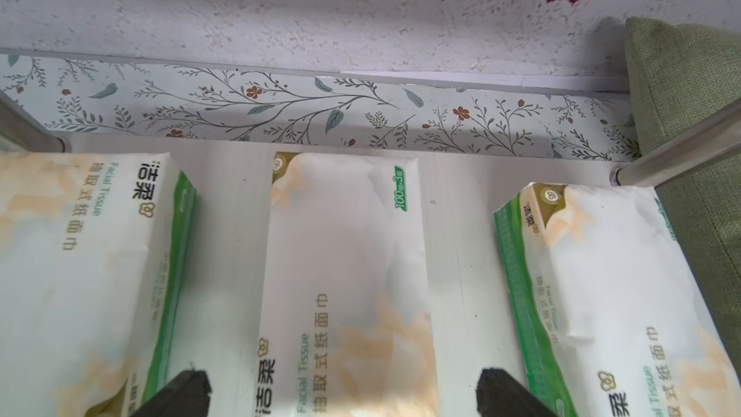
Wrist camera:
For someone standing in front of the camera and facing it, is the pillow-end pack at [617, 313] to their left or right?
=> left
Suppose someone nudged the far-end pack at [58, 275] closer to the gripper. In the camera's view, would it shift left or right?
=> right
Camera's view: is leftward or rightward the way to push the far-end pack at [58, 275] so it ends up touching the pillow-end pack at [617, 313]?
=> rightward
